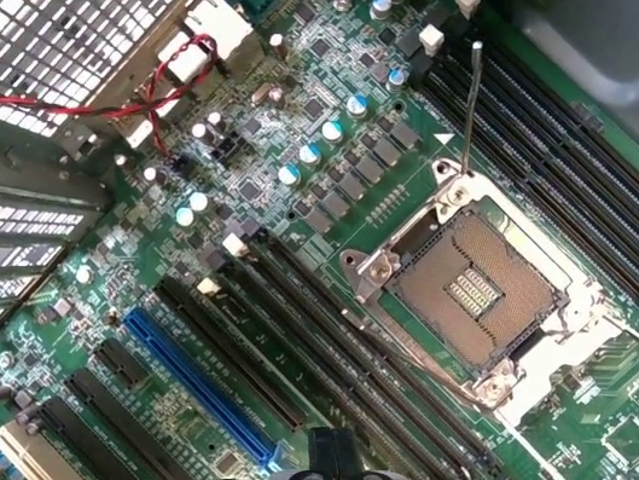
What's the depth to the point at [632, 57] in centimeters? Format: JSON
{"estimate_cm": 18.0}
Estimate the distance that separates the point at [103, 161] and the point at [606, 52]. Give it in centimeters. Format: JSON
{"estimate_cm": 21.2}
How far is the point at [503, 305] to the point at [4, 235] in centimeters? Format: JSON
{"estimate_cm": 20.1}
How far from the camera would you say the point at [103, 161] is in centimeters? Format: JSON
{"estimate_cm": 21.4}
